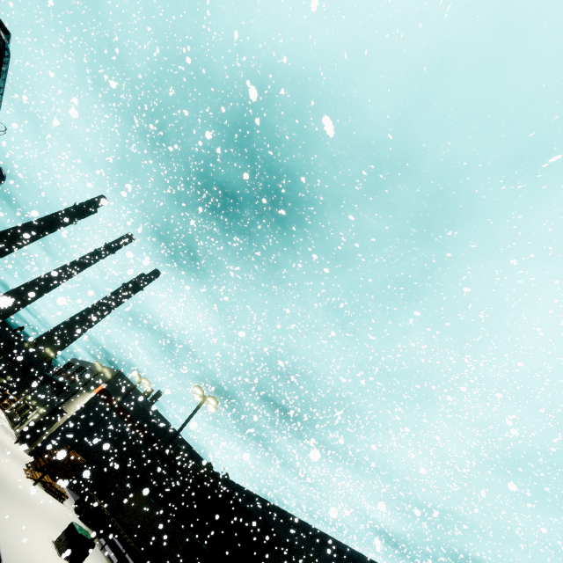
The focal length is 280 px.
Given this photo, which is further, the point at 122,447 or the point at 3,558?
the point at 122,447

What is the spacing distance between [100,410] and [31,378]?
62166 millimetres

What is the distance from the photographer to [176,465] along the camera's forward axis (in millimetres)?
39906

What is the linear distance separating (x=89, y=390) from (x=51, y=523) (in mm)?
22107

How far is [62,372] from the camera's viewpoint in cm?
4688

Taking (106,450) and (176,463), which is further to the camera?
(176,463)

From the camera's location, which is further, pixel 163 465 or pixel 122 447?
pixel 163 465

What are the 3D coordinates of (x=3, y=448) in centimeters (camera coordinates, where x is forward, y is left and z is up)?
(2341, 2315, -1386)

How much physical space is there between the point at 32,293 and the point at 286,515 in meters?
40.1

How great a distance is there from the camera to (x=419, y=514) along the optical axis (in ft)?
30.3

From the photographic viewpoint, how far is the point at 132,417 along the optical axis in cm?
3634

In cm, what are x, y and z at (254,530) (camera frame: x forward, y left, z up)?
(2597, 248, -2301)

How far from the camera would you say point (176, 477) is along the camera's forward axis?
39750 mm

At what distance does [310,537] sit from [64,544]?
1038 inches

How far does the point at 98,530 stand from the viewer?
1470cm

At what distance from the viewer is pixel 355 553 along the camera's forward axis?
2784 cm

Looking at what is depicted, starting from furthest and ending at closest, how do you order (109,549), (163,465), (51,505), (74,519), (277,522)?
(163,465), (277,522), (109,549), (74,519), (51,505)

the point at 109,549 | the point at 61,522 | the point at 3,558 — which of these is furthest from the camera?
the point at 109,549

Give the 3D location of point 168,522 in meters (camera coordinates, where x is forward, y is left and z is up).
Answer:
(22.75, 9.14, -19.52)

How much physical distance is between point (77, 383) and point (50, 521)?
27.4 metres

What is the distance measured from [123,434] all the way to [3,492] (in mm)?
21873

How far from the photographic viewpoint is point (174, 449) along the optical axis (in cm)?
3997

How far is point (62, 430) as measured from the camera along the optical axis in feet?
101
